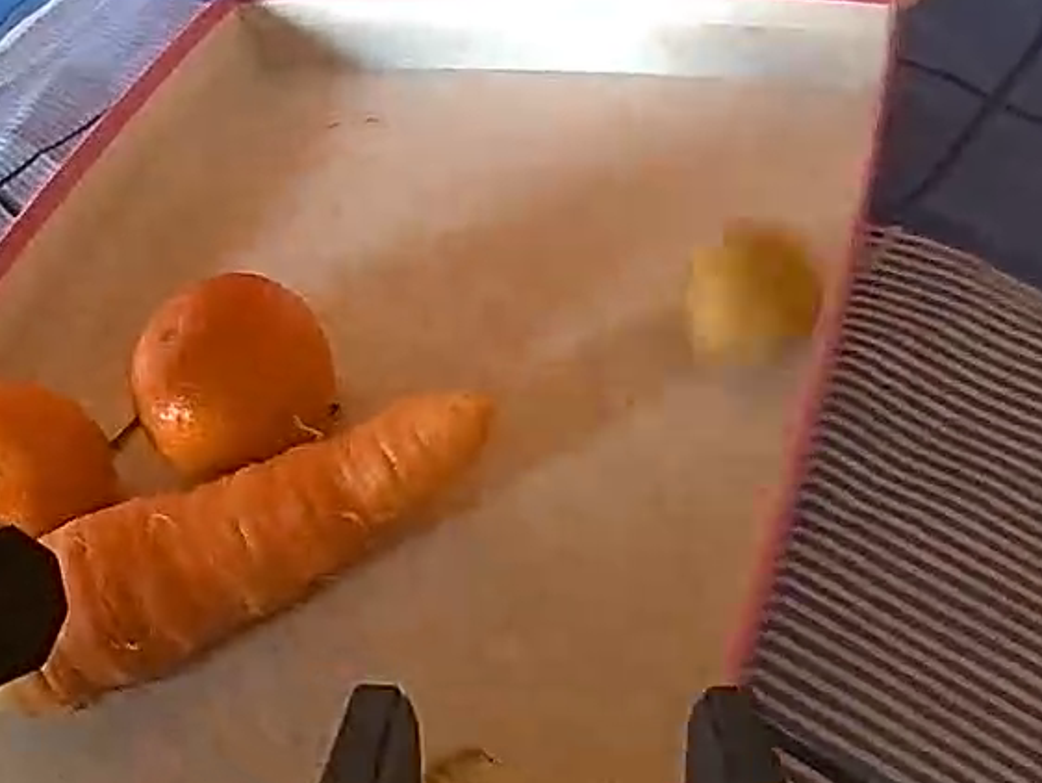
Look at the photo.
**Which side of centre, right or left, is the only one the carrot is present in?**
left

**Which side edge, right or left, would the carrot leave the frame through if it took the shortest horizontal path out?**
left

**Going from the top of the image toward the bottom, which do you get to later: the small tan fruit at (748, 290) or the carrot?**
the carrot

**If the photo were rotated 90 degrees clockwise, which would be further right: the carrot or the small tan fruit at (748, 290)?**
the small tan fruit

